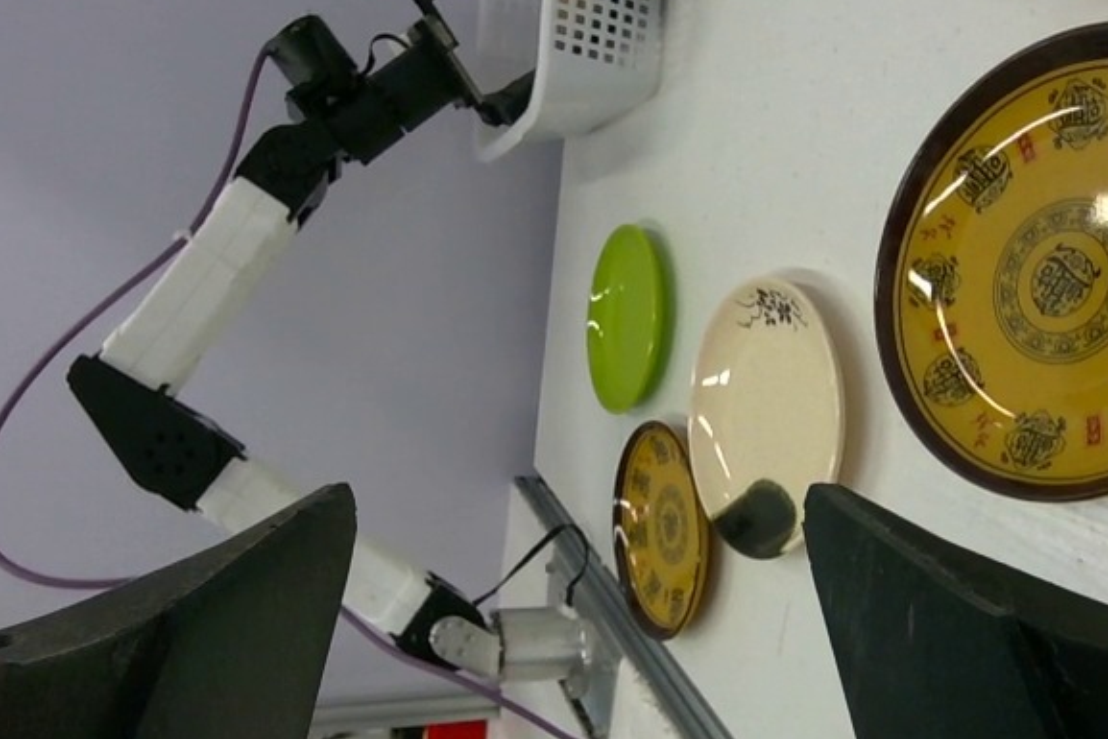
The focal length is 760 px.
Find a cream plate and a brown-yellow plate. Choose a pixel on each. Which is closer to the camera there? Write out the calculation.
Cream plate: pixel (765, 425), depth ≈ 42.4 cm
Brown-yellow plate: pixel (1034, 271), depth ≈ 26.1 cm
Depths: 26.1 < 42.4
Answer: brown-yellow plate
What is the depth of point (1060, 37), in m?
0.242
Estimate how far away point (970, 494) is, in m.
0.286
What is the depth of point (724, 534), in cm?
43.3
